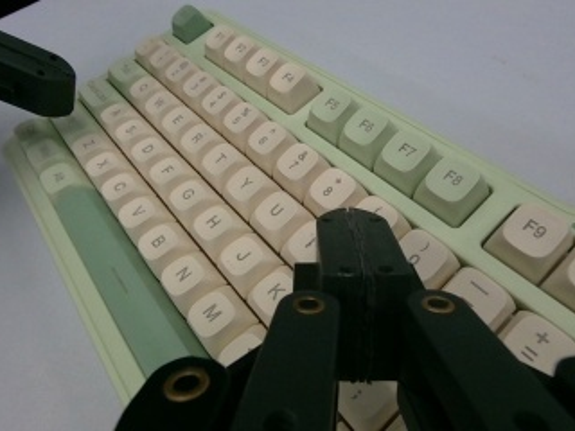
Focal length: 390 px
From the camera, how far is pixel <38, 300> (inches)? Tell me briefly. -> Maybe 7.1 inches.
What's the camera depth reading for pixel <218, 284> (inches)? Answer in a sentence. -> It's roughly 5.2 inches from the lens.
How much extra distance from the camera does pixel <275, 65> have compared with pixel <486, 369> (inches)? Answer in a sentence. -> Pixel <275, 65> is 4.9 inches farther back.
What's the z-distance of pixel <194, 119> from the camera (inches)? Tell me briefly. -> Looks like 7.0 inches.
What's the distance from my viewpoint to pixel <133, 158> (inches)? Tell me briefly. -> Estimated at 6.9 inches.
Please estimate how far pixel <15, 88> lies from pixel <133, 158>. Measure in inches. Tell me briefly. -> Best guess: 2.1 inches.
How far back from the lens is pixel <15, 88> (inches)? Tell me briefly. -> 6.6 inches.
